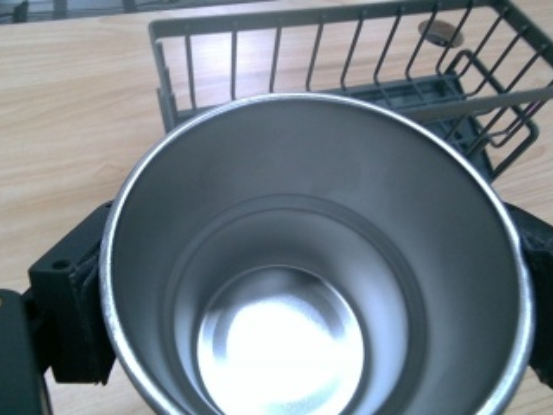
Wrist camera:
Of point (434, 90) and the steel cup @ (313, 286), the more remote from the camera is point (434, 90).
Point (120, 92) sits 0.306m from the camera.
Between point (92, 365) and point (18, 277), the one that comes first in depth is point (92, 365).
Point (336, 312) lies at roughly 0.125m from the camera.
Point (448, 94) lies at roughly 0.286m from the camera.
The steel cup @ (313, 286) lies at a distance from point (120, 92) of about 0.258m.
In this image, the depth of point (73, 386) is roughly 0.195m.
